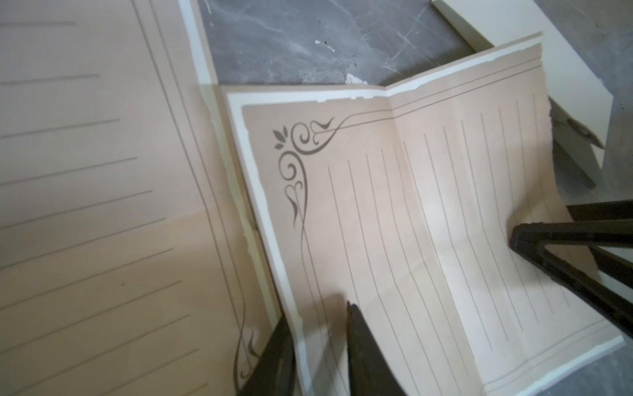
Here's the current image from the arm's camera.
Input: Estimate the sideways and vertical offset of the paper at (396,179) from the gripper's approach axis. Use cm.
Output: It's 4.2 cm right and 4.0 cm up in the gripper's frame.
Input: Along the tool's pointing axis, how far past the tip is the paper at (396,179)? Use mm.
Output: 47 mm in the pointing direction.
